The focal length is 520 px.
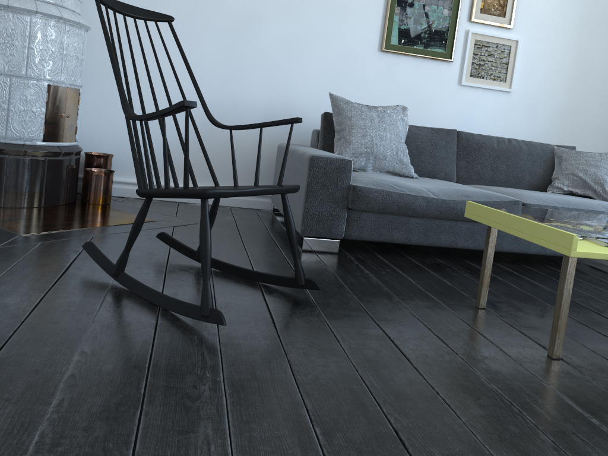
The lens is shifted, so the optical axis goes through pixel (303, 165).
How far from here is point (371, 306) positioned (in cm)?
188

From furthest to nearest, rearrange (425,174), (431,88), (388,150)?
1. (431,88)
2. (425,174)
3. (388,150)

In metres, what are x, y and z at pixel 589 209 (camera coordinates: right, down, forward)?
(1.56, 0.24, 2.86)

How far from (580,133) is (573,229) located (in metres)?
2.30

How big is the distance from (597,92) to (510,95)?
0.76 m

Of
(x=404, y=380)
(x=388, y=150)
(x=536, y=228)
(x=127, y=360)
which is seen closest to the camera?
(x=127, y=360)

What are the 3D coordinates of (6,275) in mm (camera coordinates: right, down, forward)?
(-982, 362, 1728)

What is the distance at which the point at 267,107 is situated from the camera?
11.9ft

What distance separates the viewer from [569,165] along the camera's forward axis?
3509 mm

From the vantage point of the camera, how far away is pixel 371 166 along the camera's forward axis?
3069mm

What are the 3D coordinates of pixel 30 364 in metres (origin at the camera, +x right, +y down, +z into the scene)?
(-0.62, 0.45, 1.18)

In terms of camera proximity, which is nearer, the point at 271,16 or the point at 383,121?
the point at 383,121

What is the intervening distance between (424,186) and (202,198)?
161 centimetres

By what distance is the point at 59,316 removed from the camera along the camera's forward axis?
146 cm

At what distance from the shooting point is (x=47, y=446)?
91cm

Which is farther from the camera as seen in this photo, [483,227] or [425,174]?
[425,174]

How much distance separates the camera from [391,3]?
146 inches

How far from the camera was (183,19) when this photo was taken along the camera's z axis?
345cm

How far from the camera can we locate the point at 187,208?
11.0 feet

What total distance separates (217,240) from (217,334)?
1.14 metres

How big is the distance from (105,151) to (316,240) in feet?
5.48

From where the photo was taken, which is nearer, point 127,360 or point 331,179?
point 127,360

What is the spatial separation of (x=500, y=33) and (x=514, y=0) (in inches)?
10.1
